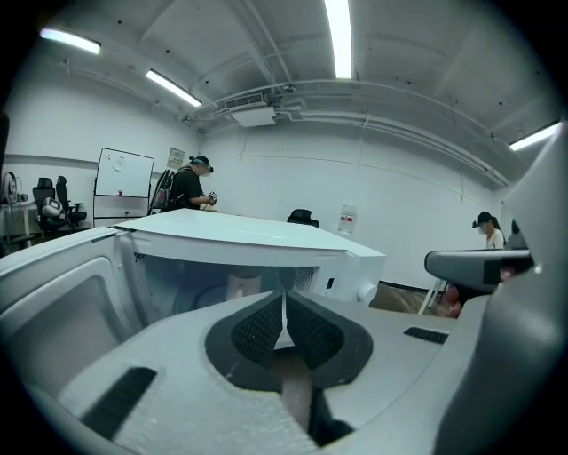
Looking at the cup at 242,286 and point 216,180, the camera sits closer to the cup at 242,286.
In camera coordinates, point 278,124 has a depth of 2.61 metres.
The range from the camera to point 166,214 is 0.22 metres.
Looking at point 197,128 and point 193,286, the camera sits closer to point 193,286.
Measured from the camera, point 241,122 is 2.48 metres away.
